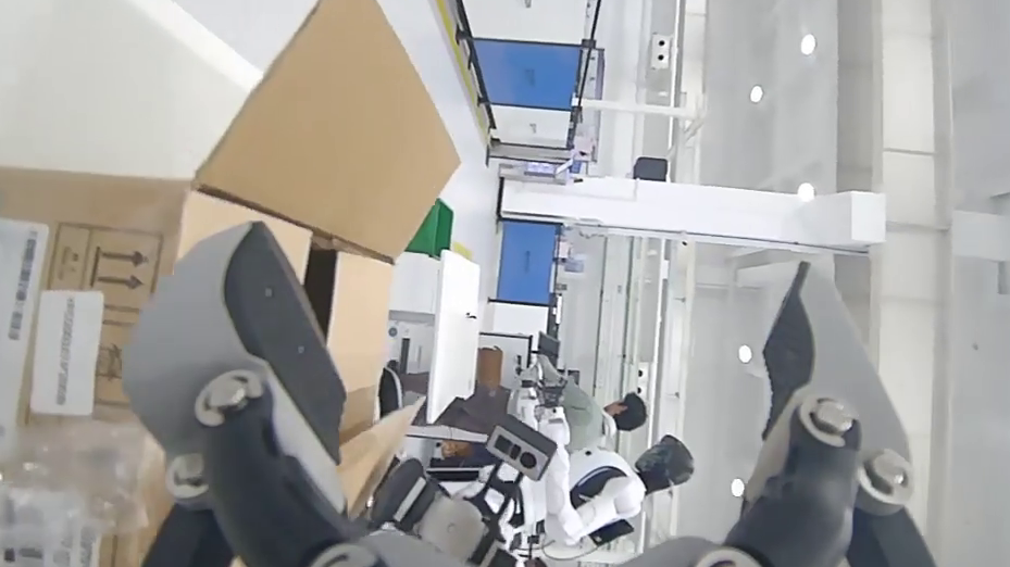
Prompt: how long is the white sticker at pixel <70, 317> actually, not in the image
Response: Around 4.7 cm, longest side.

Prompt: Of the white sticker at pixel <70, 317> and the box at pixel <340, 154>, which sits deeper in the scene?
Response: the box

